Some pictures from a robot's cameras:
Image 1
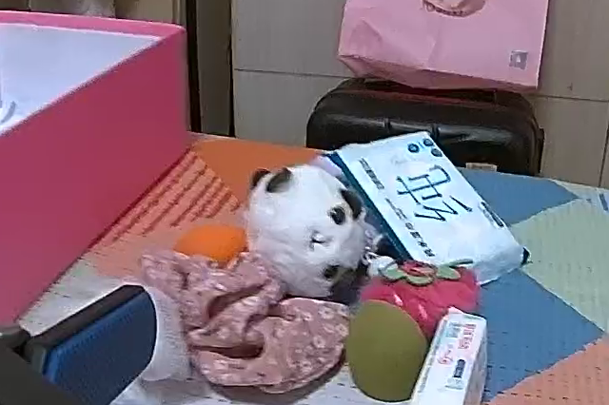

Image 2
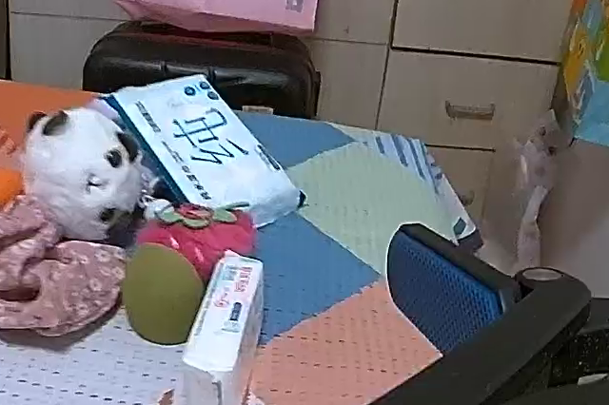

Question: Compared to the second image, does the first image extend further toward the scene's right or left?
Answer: Left

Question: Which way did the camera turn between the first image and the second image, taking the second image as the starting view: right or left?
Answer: Left

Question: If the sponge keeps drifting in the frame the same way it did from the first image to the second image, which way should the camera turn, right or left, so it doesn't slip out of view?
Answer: Left

